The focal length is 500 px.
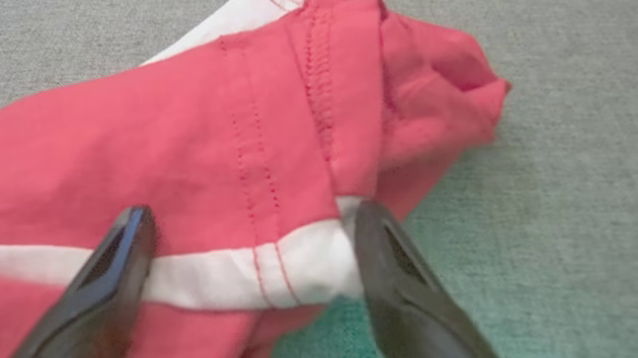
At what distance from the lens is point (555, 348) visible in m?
0.115

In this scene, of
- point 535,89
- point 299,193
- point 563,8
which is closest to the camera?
point 299,193

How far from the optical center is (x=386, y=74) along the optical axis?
120mm

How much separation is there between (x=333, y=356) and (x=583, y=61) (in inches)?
5.05

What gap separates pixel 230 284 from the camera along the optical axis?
98mm

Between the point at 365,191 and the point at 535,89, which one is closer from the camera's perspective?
the point at 365,191

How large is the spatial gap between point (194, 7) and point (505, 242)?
14.0cm

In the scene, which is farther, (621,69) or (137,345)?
(621,69)

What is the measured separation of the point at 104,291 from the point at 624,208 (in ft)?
0.419

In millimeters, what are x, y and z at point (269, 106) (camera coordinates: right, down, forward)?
(-12, -17, 117)

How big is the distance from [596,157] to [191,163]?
0.111 meters

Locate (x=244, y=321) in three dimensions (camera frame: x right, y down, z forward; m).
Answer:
(-0.015, 0.028, 0.097)

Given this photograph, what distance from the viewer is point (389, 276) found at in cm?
8.9

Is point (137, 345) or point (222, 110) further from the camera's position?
point (222, 110)

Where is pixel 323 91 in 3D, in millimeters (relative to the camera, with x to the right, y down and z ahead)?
(1, -20, 117)

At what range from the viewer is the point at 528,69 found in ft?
0.557

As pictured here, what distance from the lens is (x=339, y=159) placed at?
0.108m

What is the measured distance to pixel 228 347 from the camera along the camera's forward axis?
9.3cm

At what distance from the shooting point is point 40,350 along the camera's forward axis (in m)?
0.068

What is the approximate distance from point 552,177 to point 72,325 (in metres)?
0.124

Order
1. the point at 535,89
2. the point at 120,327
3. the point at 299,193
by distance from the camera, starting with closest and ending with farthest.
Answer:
the point at 120,327, the point at 299,193, the point at 535,89

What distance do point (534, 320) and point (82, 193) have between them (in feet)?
0.345

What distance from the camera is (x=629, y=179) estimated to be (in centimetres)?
14.4
